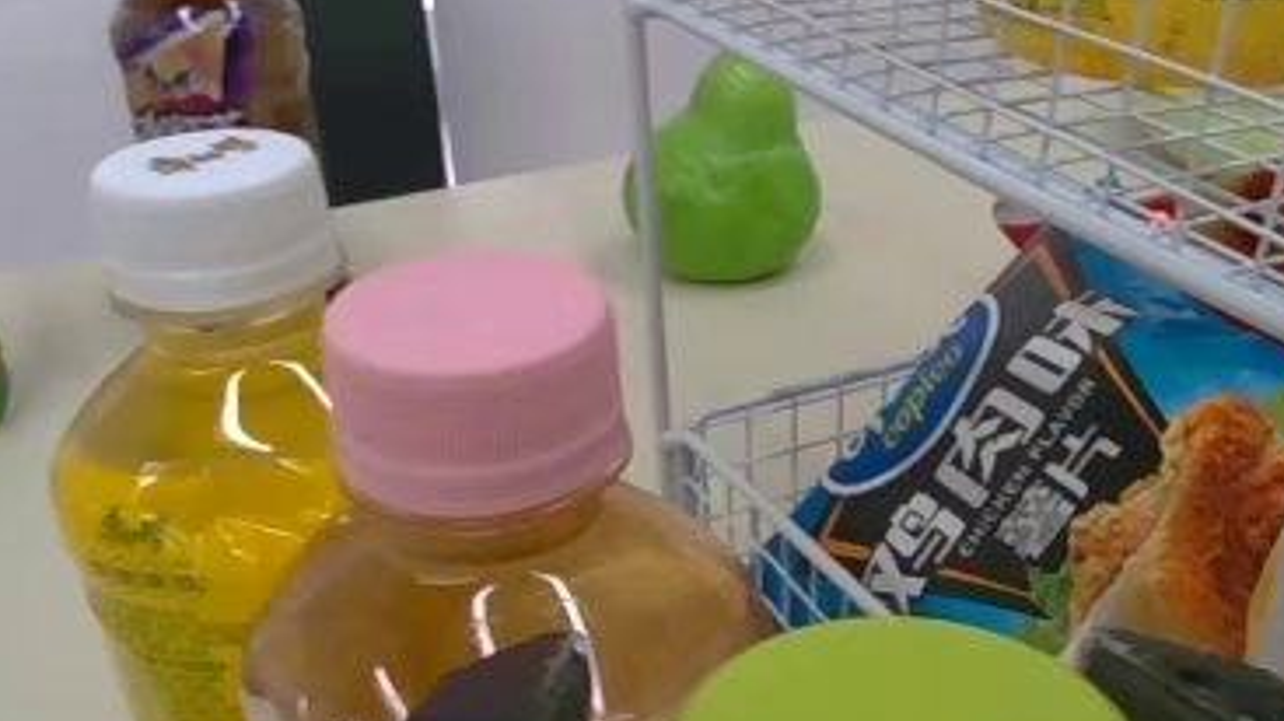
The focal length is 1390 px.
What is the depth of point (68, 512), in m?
0.19
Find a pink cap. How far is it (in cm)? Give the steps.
Pixel: (474, 358)
Edges: (333, 402), (617, 366)
Size in the image = √((617 − 333)² + (402 − 366)²) = 286 px
True size ≈ 2.8 cm
Depth = focal length × true size / size in the image = 1390 × 2.8 / 286 = 13.6 cm
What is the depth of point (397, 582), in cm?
14.5
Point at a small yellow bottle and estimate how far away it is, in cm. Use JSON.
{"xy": [194, 474], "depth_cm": 18.2}
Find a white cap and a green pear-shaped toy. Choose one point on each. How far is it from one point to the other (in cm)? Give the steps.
White cap: pixel (215, 211), depth ≈ 17.3 cm
Green pear-shaped toy: pixel (736, 183), depth ≈ 50.6 cm
Offset in the image plane ≈ 11.3 cm
Depth offset = 50.6 − 17.3 = 33.3 cm
Total distance = √(offset in the image plane² + depth offset²) = √(11.3² + 33.3²) = 35.2 cm
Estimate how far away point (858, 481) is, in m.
0.28
